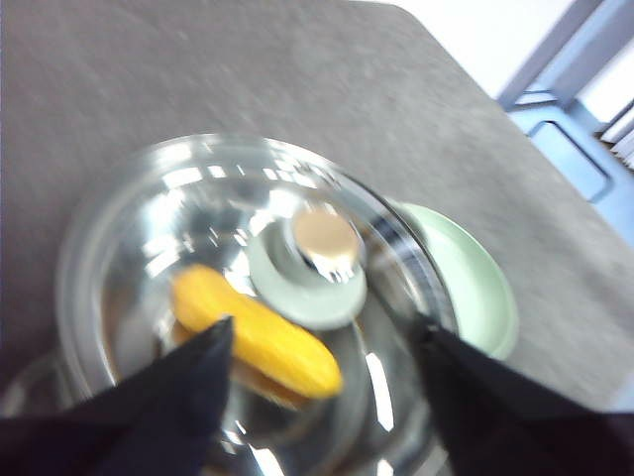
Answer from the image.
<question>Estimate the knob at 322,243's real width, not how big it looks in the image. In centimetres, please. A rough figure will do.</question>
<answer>4 centimetres</answer>
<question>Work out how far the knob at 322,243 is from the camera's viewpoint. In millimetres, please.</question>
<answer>230 millimetres</answer>
